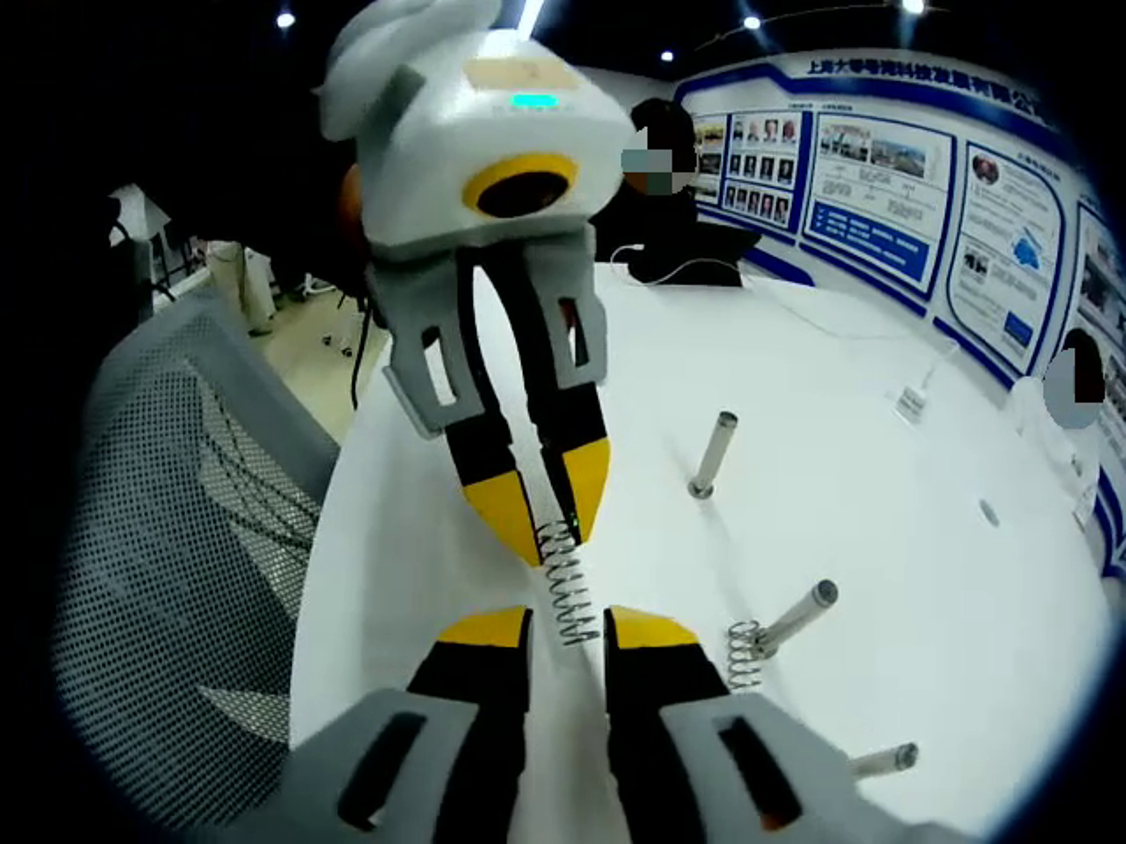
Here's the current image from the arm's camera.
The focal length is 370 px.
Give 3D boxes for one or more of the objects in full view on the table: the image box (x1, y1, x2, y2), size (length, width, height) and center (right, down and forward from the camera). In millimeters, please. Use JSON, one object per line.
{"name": "silver metal rod", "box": [755, 580, 839, 659], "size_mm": [12, 11, 57], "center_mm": [96, 86, 119]}

